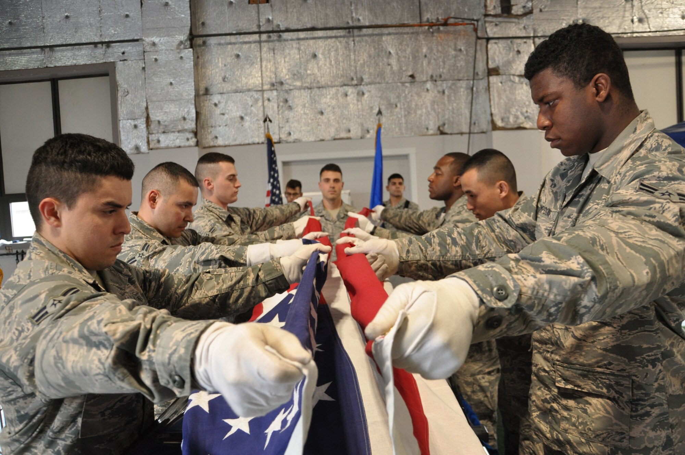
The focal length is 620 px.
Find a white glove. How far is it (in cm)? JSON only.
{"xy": [249, 366], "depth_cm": 69.3}
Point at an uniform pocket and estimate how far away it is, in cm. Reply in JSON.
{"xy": [594, 403], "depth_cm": 109.8}
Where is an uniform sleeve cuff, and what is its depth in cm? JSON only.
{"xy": [178, 355], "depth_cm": 74.4}
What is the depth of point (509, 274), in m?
0.806
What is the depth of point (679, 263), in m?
0.850
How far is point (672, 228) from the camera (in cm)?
86.4
